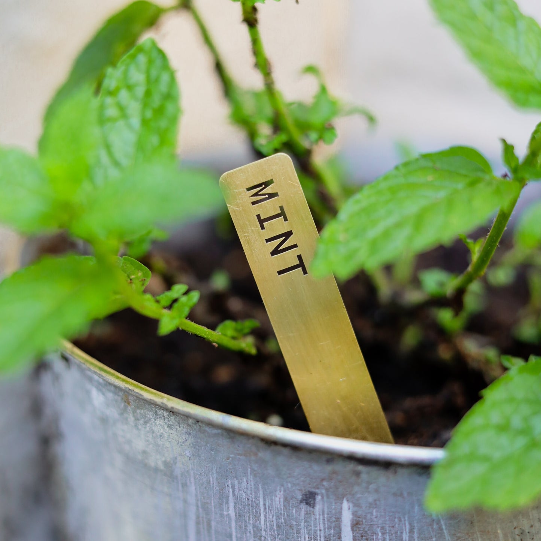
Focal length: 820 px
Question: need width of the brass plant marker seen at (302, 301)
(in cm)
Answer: 1.6 centimeters

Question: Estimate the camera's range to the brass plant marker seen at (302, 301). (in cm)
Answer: 18.6 centimeters

